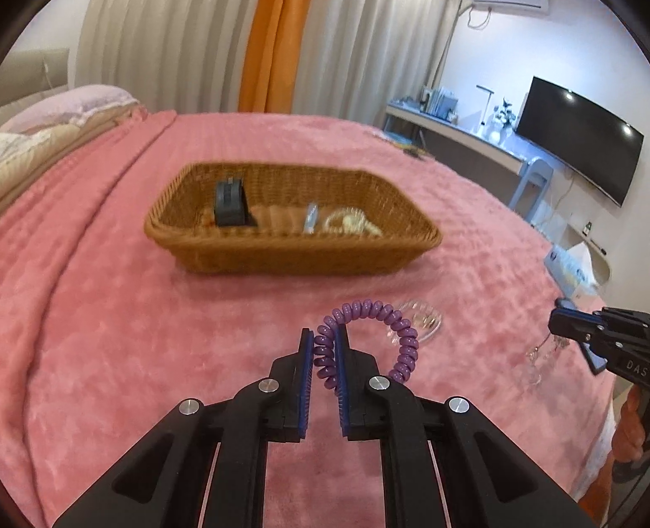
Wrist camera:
how far is point (345, 51) from the pink blanket at (116, 329) in real life
I need it in mm. Digits only.
=> 2262
How far back from the lens is point (247, 120) (mm)? Digits only.
=> 936
I'm trying to tell which is farther from the camera, point (433, 436) or the pink blanket at (116, 329).
=> pink blanket at (116, 329)
